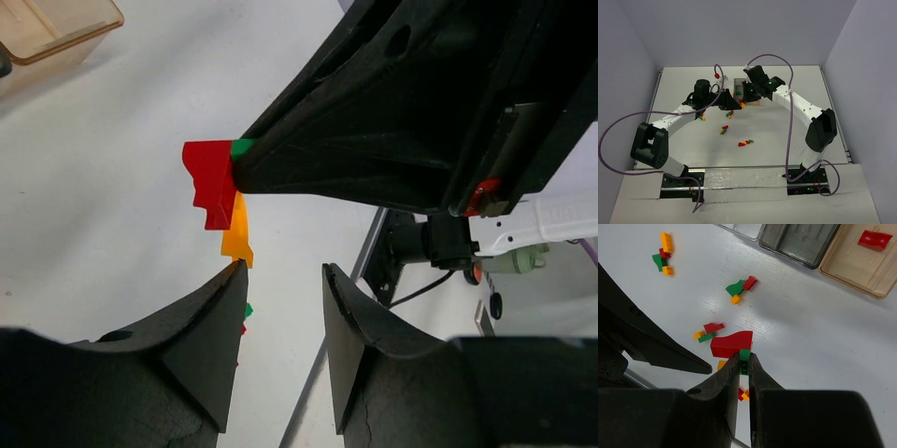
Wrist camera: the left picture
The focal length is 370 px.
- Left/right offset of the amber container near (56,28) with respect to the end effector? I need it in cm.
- Left: 17.4 centimeters.
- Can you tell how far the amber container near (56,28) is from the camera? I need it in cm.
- 26.5 centimeters.
